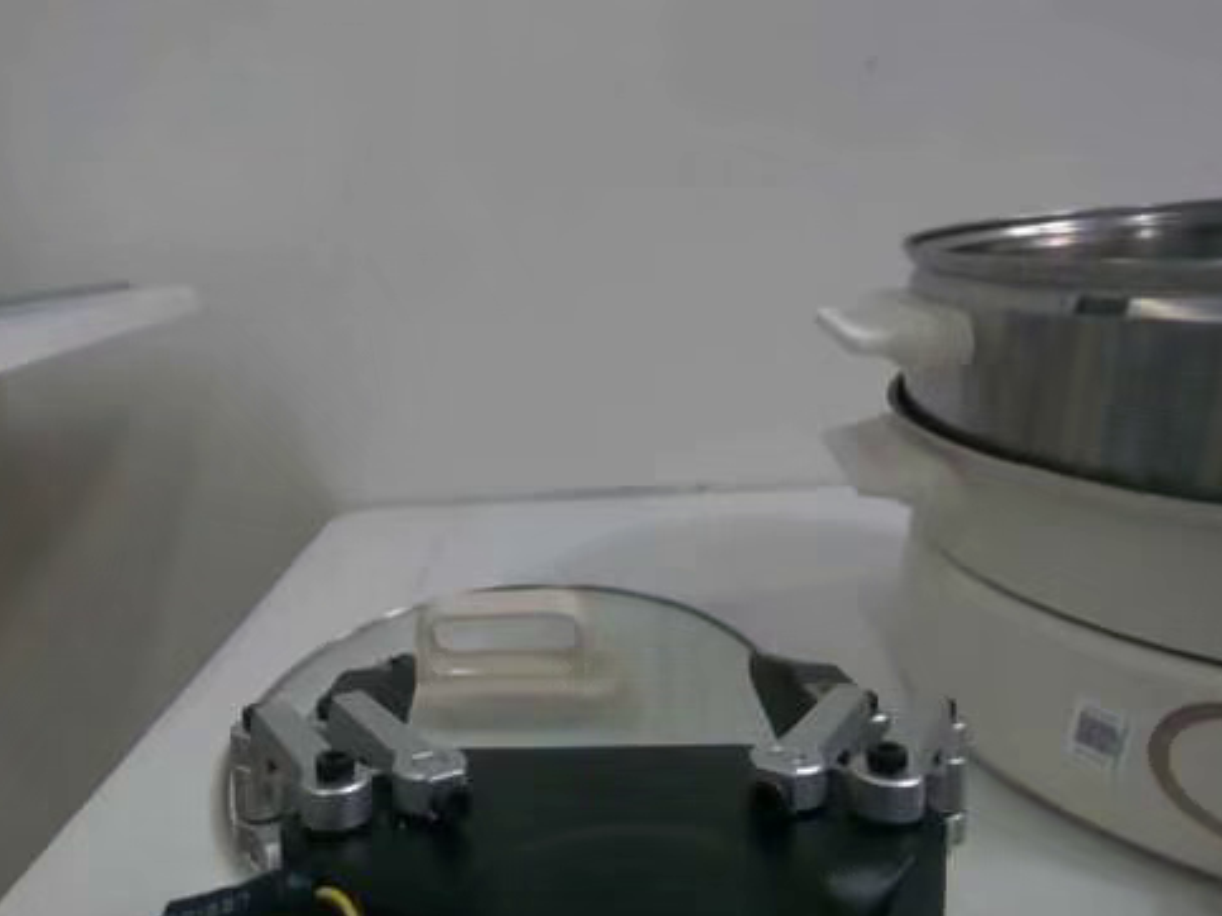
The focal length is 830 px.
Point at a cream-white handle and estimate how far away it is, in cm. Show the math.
Location: (901, 327)
Edges: (826, 330), (970, 330)
Span in the image = 970 - 826 = 144 px
Actual span ≈ 5.4 cm
Distance from the camera = focal length * actual span / span in the image = 830 * 5.4 / 144 = 31.1 cm
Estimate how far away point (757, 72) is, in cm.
60.8
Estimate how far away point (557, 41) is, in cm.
61.3
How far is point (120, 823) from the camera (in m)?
0.377
